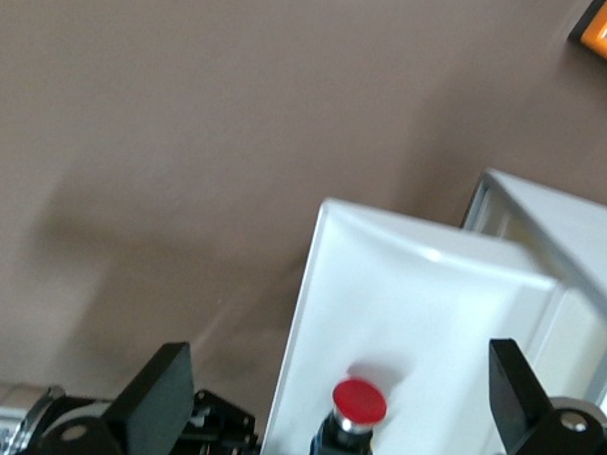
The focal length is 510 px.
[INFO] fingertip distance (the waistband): not in view
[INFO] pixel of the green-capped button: green-capped button not visible
